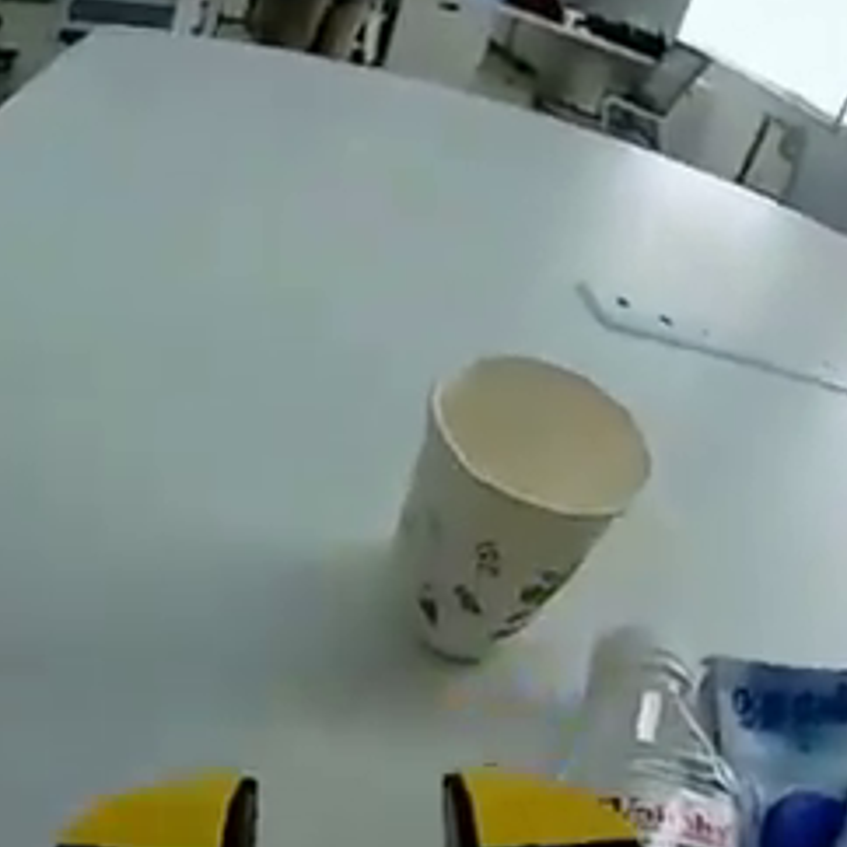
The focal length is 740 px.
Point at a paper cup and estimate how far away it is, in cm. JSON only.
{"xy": [533, 460], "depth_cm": 23.3}
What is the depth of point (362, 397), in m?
0.329
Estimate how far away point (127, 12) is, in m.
2.086
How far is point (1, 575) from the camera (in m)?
0.213
